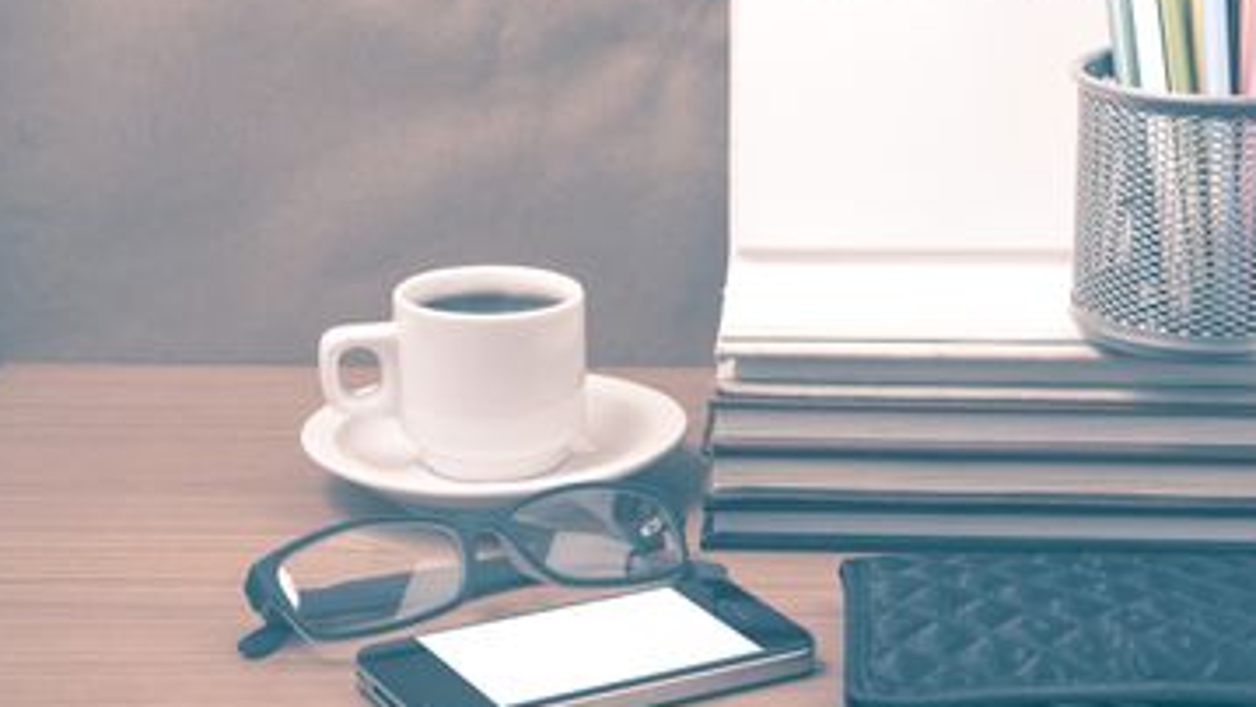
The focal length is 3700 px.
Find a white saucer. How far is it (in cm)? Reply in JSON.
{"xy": [596, 456], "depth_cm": 111.0}
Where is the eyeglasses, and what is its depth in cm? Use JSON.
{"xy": [456, 561], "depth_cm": 103.9}
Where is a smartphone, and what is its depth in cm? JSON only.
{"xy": [582, 663], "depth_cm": 98.0}
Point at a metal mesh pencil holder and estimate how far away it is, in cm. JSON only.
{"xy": [1222, 215], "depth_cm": 102.4}
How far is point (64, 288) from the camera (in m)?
1.235
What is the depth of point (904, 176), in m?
1.136
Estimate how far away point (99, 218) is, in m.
1.230
